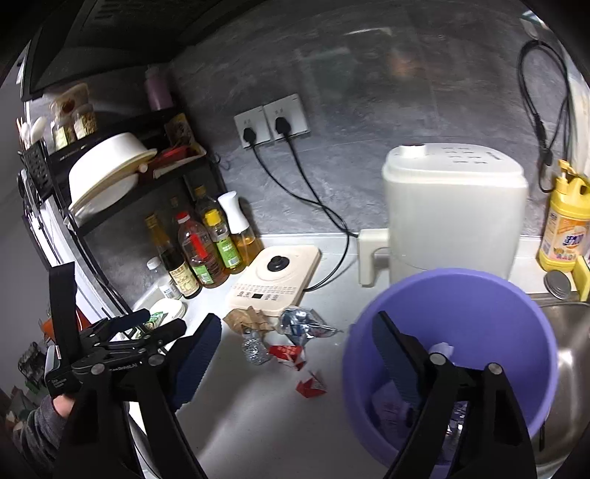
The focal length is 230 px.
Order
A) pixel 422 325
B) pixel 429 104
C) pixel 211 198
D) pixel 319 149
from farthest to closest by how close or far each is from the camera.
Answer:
pixel 211 198
pixel 319 149
pixel 429 104
pixel 422 325

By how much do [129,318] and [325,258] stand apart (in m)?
0.444

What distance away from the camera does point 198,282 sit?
0.605m

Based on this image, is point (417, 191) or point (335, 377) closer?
point (417, 191)

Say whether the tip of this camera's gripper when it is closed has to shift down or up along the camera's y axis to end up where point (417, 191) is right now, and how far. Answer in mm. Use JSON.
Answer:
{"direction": "up", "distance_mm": 100}

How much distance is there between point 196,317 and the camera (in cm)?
50.1

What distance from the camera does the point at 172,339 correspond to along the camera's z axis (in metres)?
0.179

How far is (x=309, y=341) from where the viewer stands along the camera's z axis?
0.369 meters

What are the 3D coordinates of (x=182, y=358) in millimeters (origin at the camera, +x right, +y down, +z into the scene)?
(-45, 43, 76)

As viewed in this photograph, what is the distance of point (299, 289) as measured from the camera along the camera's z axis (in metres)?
0.454

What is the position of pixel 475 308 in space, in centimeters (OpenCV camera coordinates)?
(19.3, 6.0, 18.1)

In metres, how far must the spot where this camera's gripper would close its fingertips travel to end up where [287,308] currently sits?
0.267

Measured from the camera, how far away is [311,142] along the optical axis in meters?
0.437

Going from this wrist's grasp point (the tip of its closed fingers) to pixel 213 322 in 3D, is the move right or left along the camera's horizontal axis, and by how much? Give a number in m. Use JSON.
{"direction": "left", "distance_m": 0.044}

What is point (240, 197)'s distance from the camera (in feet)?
1.982

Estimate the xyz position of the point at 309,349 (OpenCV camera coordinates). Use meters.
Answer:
(0.023, 0.162, 0.355)

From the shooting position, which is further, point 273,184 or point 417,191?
point 273,184

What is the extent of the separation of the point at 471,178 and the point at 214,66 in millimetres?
580

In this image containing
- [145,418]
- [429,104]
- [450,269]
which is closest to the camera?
[145,418]

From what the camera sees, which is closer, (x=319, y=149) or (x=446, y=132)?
(x=446, y=132)

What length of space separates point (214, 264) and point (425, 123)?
585mm

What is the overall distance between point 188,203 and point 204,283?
278 mm

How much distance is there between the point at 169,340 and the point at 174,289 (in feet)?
1.484

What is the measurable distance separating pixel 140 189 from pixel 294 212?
36.9cm

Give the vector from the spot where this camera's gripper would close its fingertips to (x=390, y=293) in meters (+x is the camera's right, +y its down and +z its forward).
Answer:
(0.088, 0.002, 0.068)

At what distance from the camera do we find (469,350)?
19.6cm

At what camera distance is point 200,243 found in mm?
531
